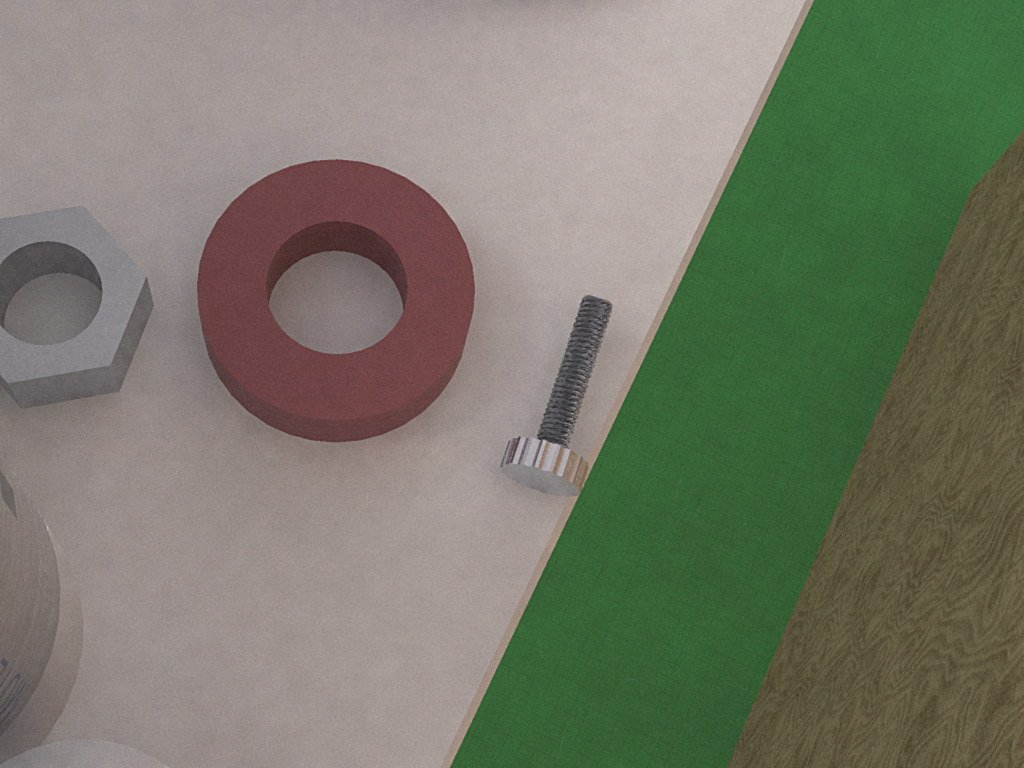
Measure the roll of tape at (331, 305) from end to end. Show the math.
Physical span: about 6.5 cm
Endpoints: (299, 436), (367, 163)
Apparent span = sqrt((367 - 299)^2 + (436 - 163)^2) = 281 px
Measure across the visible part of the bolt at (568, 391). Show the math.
Physical span: about 4.7 cm
Endpoints: (536, 489), (601, 297)
Apparent span = sqrt((601 - 536)^2 + (489 - 297)^2) = 203 px
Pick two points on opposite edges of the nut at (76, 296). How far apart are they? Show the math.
Physical span: about 4.3 cm
Endpoints: (76, 206), (76, 398)
Apparent span = 398 - 206 = 192 px
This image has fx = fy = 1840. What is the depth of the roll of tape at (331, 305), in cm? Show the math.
Depth = focal length * physical span / apparent span = 1840 * 6.5 / 281 = 42.6 cm
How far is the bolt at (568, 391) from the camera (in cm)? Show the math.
Depth = focal length * physical span / apparent span = 1840 * 4.7 / 203 = 42.6 cm
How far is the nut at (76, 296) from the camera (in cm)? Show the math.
Depth = focal length * physical span / apparent span = 1840 * 4.3 / 192 = 41.2 cm
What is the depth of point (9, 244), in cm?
40.9
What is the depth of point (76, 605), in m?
0.396
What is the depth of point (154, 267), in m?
0.432
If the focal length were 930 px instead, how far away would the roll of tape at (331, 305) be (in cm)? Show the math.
Depth = focal length * physical span / apparent span = 930 * 6.5 / 281 = 21.5 cm
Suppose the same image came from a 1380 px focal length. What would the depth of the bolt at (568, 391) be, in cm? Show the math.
Depth = focal length * physical span / apparent span = 1380 * 4.7 / 203 = 32.0 cm
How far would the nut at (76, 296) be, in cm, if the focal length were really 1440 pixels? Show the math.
Depth = focal length * physical span / apparent span = 1440 * 4.3 / 192 = 32.2 cm
